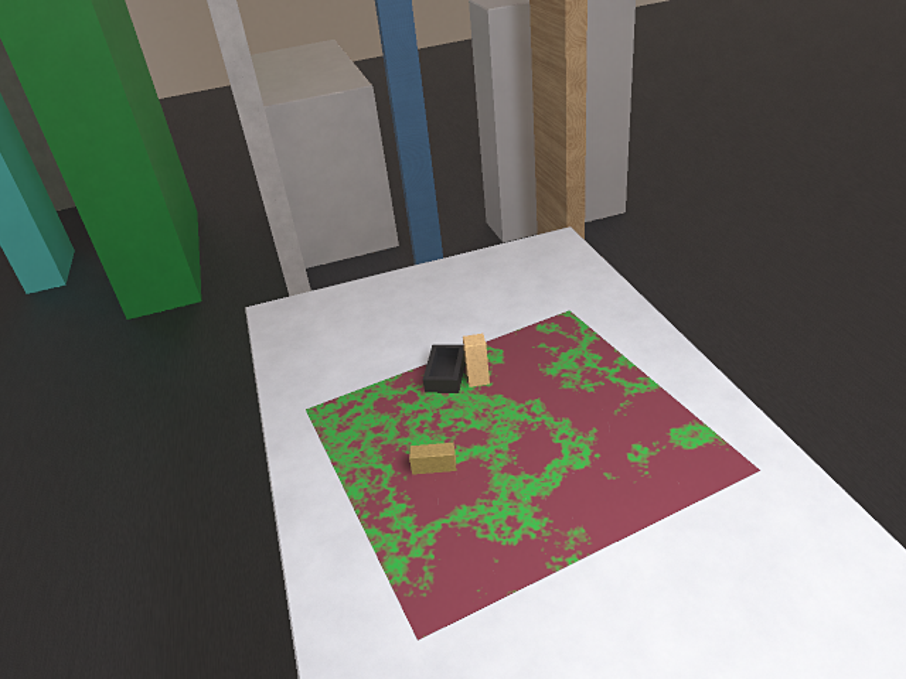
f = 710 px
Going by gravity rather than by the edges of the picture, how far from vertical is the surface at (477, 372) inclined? 0 degrees.
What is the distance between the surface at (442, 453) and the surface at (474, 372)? 149 mm.
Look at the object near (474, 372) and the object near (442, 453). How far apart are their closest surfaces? 127 mm.
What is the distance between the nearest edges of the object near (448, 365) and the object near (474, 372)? 6 mm.
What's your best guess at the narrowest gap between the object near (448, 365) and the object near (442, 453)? 116 mm.
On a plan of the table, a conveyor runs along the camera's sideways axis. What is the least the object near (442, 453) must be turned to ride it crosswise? 87 degrees.
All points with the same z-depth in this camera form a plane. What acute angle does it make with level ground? 54 degrees.
